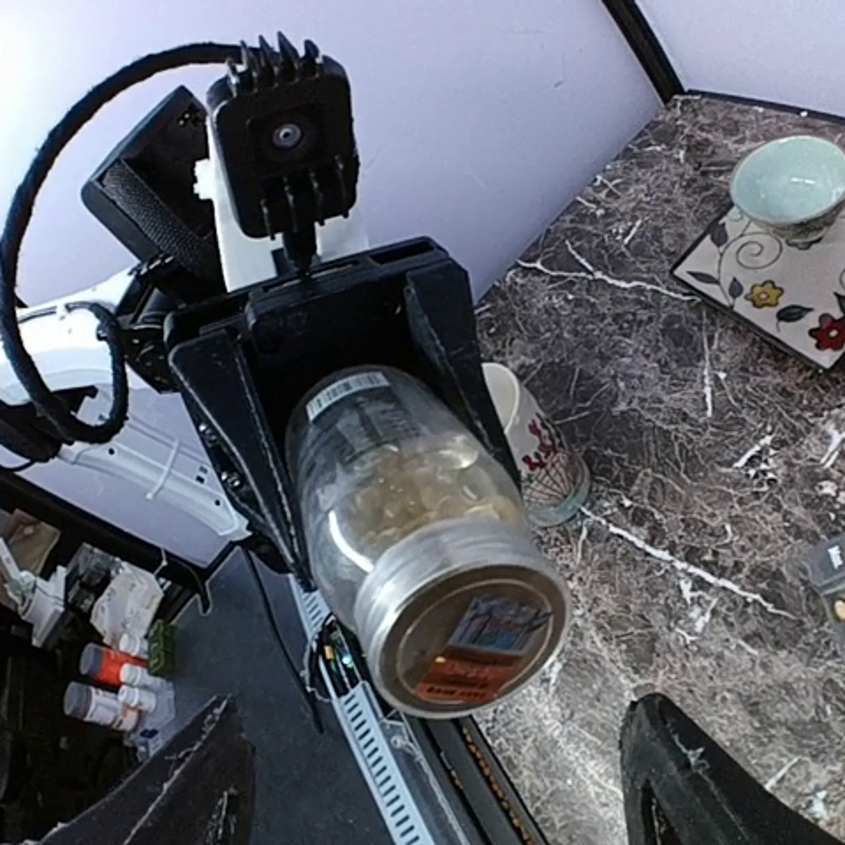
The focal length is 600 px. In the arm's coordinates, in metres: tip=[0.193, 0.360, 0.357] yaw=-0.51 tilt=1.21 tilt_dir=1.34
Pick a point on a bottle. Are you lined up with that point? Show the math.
Bottle: at (426, 562)
Going straight down, the gripper lands at: (756, 769)
Offset right in the image ≈ 0.006 m, ignoring height (the point only appears left of the landing spot because of the viewpoint)
Offset up in the image ≈ 0.025 m
Image right, in the arm's axes = (cos(yaw), sin(yaw)) = (cos(-0.51), sin(-0.51)) = (0.873, -0.488)
Image up, in the arm's axes = (-sin(yaw), cos(yaw)) = (0.488, 0.873)
Move = offset right × image right + offset up × image up = 0.006 × (0.873, -0.488) + 0.025 × (0.488, 0.873) = (0.017, 0.019) m
Goal = tip + move = (0.193, 0.360) + (0.017, 0.019) = (0.210, 0.379) m
Distance to move = √(0.017² + 0.019²) = 0.025 m
Lined up (within 0.02 m)? 0.025 ≥ 0.02, so no
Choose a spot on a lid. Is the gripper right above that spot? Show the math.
Lid: at (462, 608)
Going straight down, the gripper lands at: (756, 769)
Offset right in the image ≈ 0.009 m, ignoring height (the point only appears left of the landing spot because of the viewpoint)
Offset up in the image ≈ 0.019 m
Image right, in the arm's axes = (cos(yaw), sin(yaw)) = (cos(-0.51), sin(-0.51)) = (0.873, -0.488)
Image up, in the arm's axes = (-sin(yaw), cos(yaw)) = (0.488, 0.873)
Move = offset right × image right + offset up × image up = 0.009 × (0.873, -0.488) + 0.019 × (0.488, 0.873) = (0.017, 0.012) m
Goal = tip + move = (0.193, 0.360) + (0.017, 0.012) = (0.210, 0.372) m
Distance to move = √(0.017² + 0.012²) = 0.021 m
Lined up (within 0.02 m)? 0.021 ≥ 0.02, so no
